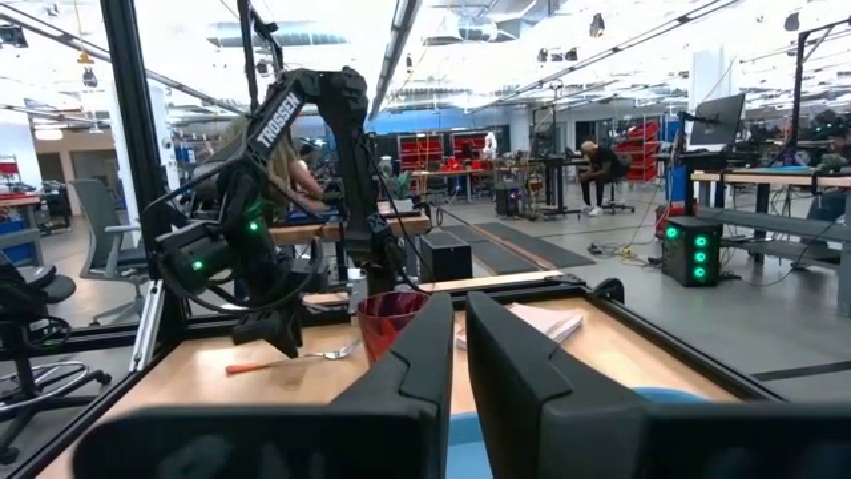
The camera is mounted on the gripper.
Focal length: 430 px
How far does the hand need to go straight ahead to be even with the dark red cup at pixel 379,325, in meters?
0.324 meters

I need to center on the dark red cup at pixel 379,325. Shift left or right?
left

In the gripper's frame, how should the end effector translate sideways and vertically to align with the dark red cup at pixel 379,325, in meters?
left by 0.062 meters, down by 0.209 meters

